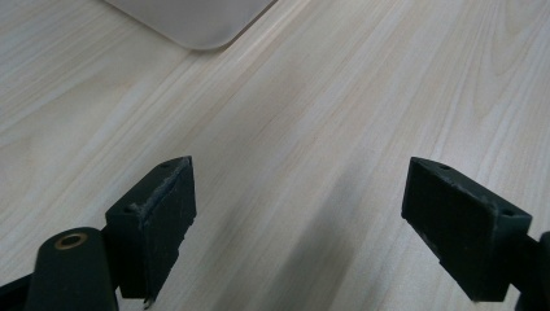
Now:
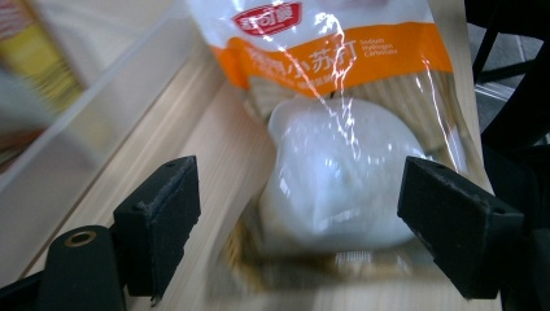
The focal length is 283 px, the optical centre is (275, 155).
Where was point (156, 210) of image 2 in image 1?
on the gripper
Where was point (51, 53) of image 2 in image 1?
out of view
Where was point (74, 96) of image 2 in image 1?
out of view
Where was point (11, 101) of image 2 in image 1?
out of view
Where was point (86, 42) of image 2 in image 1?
out of view
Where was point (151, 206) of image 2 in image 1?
on the gripper
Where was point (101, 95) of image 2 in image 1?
out of view
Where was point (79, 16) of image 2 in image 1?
out of view
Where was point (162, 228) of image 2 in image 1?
on the gripper
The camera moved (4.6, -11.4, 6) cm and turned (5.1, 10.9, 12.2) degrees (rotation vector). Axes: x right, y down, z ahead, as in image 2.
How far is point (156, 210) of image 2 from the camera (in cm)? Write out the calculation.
In image 1: it moves with the camera, so can't triangulate
Depth ≈ 6.7 cm
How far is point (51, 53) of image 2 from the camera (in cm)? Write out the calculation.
In image 1: out of view, so can't triangulate
Depth ≈ 10.5 cm
